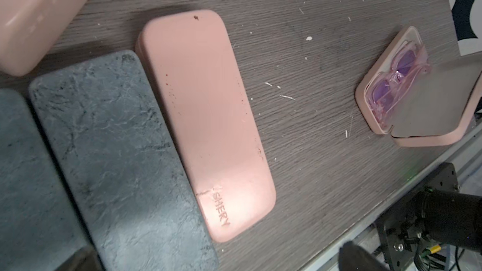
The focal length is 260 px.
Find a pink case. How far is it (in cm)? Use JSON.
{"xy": [184, 46], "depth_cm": 18.5}
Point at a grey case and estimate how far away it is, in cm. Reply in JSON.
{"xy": [95, 103], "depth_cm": 15.3}
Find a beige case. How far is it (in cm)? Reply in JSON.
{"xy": [434, 111], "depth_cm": 30.5}
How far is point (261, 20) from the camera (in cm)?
26.2
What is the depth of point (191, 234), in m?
0.173
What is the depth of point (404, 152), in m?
0.364
